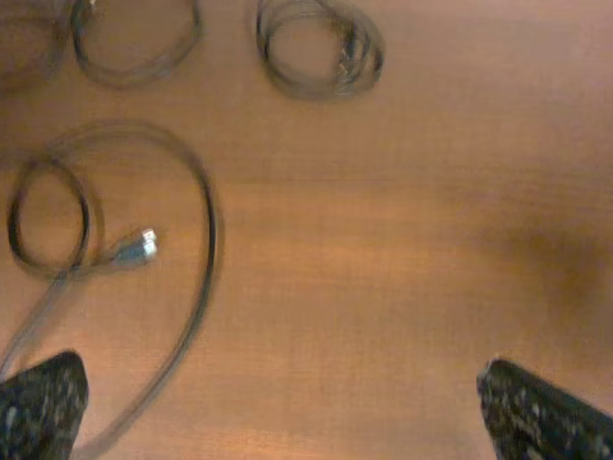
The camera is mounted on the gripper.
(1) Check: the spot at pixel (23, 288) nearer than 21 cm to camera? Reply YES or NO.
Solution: NO.
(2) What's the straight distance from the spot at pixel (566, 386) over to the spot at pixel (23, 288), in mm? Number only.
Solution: 483
